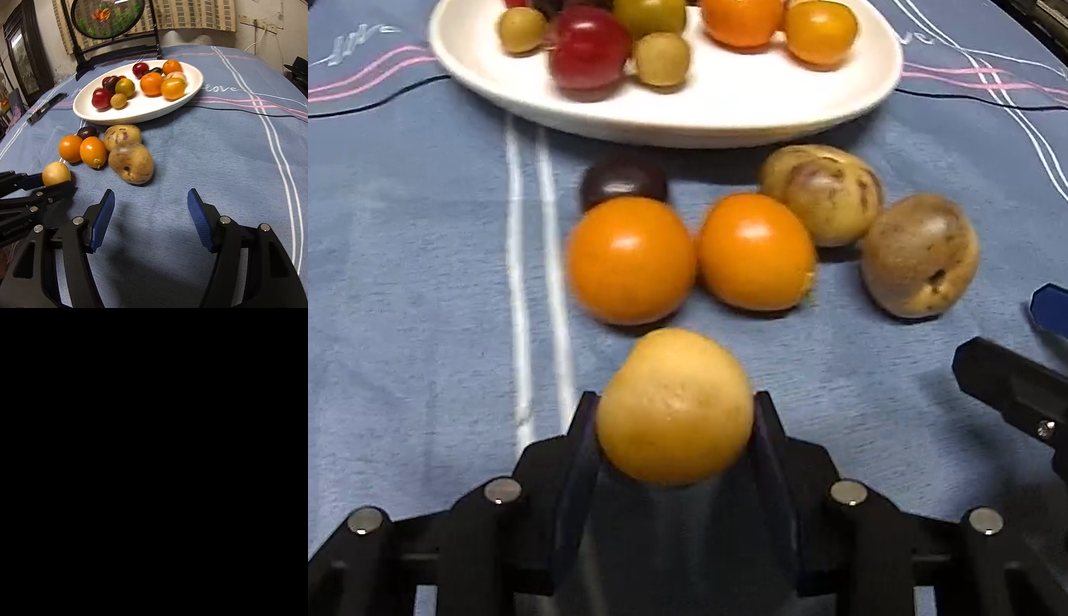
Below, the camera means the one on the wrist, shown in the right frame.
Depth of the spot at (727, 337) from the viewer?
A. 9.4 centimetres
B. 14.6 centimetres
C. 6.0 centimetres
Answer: B.
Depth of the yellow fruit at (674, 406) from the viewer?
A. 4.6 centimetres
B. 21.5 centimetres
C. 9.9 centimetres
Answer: C.
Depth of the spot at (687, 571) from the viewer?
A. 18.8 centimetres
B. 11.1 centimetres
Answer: B.
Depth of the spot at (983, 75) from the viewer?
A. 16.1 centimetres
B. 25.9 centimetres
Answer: B.
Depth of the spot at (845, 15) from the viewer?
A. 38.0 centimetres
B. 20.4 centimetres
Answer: B.
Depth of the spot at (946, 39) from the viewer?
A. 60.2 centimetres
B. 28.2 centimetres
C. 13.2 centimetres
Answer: B.
